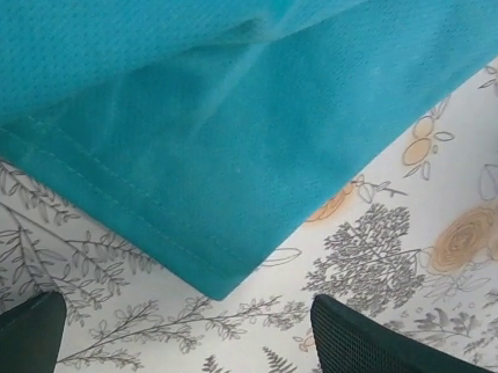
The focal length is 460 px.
**Question:** How far is it, along the gripper's heading, from the fingertips to the teal cloth @ (198, 105)? In inches, please.
**Answer:** Still 1.1 inches.

**Question:** Hey, is the hand aimed at the teal cloth @ (198, 105) to within about 1 inch? Answer yes or no.
**Answer:** No.

